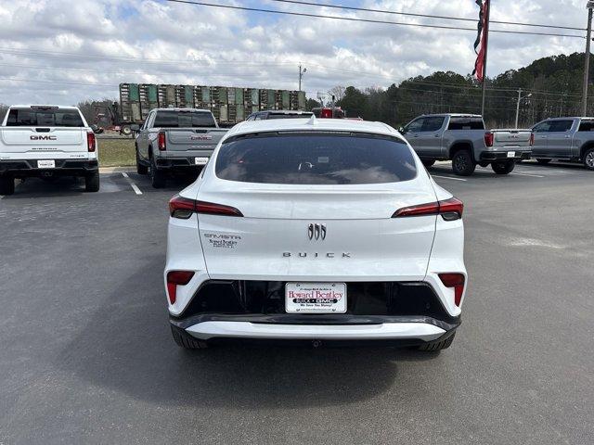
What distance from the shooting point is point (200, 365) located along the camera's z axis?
3625mm

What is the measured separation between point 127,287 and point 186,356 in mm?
1804

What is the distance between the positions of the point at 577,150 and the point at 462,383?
60.0 ft

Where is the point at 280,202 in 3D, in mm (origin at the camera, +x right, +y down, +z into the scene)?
(-96, -118, 3061)

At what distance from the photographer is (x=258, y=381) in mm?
3406

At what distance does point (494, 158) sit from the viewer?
622 inches

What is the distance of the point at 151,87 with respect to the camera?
35750 millimetres

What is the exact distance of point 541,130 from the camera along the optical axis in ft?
65.9

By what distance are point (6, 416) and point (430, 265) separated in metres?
2.61

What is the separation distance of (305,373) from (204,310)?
89 centimetres

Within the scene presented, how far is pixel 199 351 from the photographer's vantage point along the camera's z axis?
12.5 feet

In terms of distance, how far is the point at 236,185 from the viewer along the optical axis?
3211 millimetres

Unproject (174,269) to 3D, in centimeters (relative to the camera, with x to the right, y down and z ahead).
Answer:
(-75, 29, 316)

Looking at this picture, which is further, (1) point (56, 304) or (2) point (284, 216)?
(1) point (56, 304)

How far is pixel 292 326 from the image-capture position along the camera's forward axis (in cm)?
299

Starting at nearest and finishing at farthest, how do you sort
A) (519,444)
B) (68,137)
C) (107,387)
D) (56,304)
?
(519,444), (107,387), (56,304), (68,137)

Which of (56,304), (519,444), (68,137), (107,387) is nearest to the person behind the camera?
(519,444)

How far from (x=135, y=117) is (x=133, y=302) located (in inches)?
1325

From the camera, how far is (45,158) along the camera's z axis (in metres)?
10.9

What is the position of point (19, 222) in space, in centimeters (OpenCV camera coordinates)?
(-460, 1, 860)

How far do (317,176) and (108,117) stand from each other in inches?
1869
